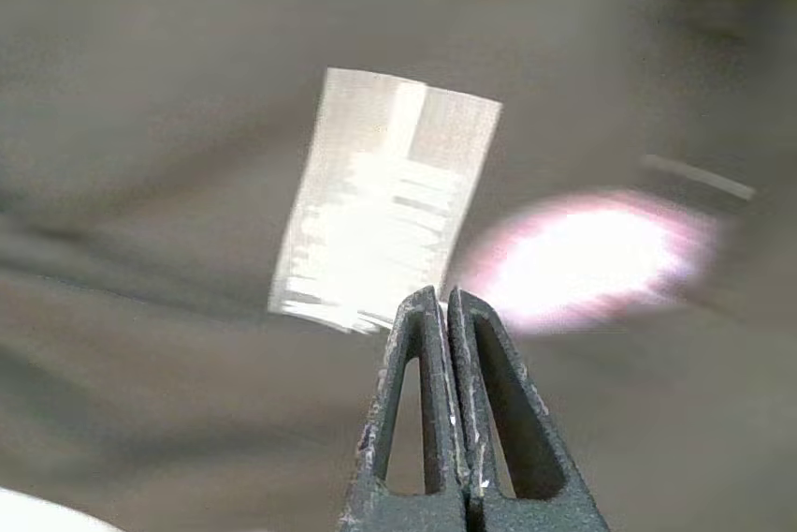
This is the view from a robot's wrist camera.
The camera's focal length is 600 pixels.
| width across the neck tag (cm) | 5.8 |
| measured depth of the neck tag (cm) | 20.6 |
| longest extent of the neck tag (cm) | 8.6 |
